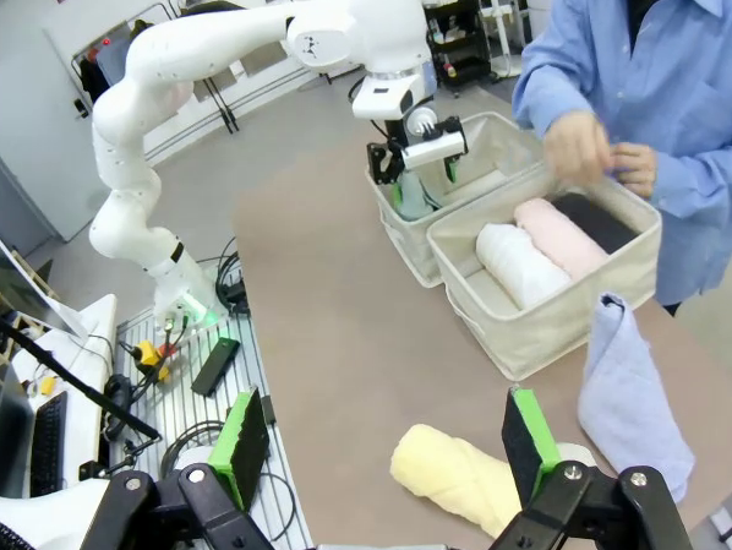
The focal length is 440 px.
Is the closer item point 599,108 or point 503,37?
point 599,108

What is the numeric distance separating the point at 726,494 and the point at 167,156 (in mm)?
4714

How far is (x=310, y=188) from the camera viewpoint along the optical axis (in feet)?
3.575

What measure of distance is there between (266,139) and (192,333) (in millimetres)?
2824

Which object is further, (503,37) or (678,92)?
(503,37)

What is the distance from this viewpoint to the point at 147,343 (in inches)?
39.96

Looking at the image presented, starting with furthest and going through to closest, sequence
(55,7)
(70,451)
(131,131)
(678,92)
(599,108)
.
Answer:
(55,7) → (70,451) → (131,131) → (599,108) → (678,92)

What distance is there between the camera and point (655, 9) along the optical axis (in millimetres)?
444

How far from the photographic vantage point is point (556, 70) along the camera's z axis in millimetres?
596

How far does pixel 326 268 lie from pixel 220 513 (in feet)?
2.582

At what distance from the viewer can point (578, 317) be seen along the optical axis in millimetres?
532

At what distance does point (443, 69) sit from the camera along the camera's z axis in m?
2.995

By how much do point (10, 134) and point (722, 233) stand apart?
4.878m

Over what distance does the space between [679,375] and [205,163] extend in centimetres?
386.3

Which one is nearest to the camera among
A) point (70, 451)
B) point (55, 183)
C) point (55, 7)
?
point (70, 451)

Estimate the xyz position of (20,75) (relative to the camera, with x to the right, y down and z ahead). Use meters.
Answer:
(-3.186, -1.834, 2.885)

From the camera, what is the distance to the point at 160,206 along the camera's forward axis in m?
3.393

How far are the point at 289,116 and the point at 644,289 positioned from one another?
363.0cm

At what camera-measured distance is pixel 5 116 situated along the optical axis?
2994 mm

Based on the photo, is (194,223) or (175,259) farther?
(194,223)

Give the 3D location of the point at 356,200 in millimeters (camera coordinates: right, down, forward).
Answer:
(-21, -167, 985)

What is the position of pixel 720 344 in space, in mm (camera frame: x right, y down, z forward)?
(1299, 254, 1250)

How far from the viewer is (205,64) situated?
0.593 metres
